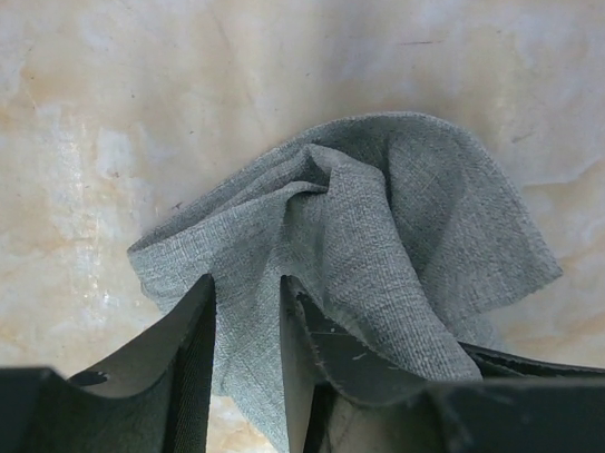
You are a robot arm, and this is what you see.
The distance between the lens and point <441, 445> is 3.7 centimeters.
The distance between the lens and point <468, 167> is 13.9 centimeters.
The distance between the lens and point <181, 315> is 10.6 centimeters.
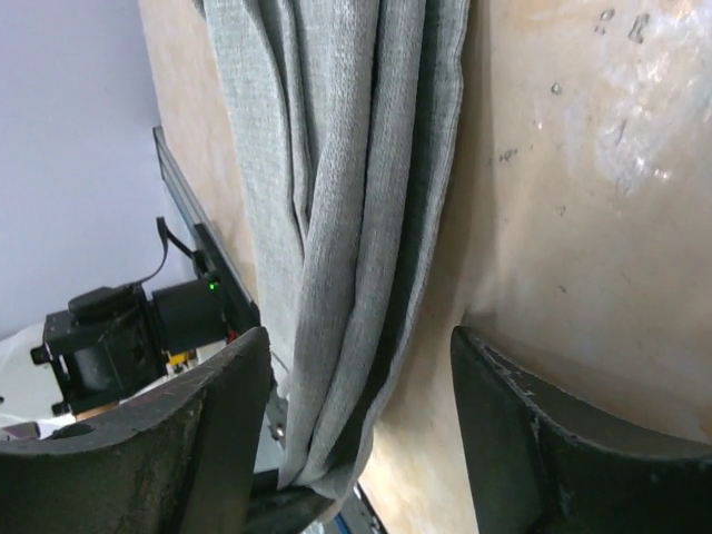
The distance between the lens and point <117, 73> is 57.9 centimeters.
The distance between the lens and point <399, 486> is 22.8 centimeters.
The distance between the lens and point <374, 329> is 14.5 centimeters.
